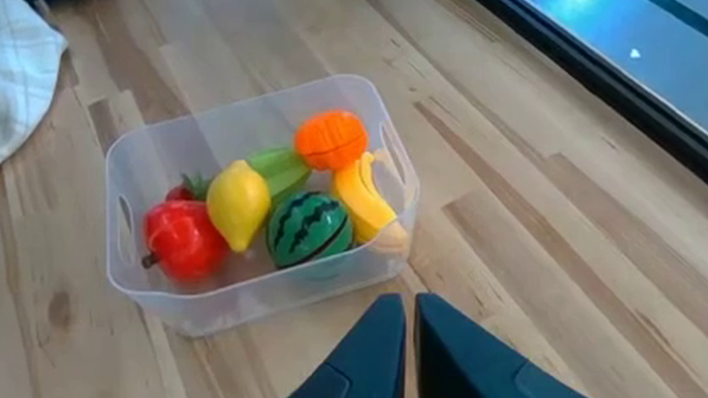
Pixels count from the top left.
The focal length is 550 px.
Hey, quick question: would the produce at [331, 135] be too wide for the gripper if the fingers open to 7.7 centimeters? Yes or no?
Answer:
no
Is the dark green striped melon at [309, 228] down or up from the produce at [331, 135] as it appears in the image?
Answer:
down
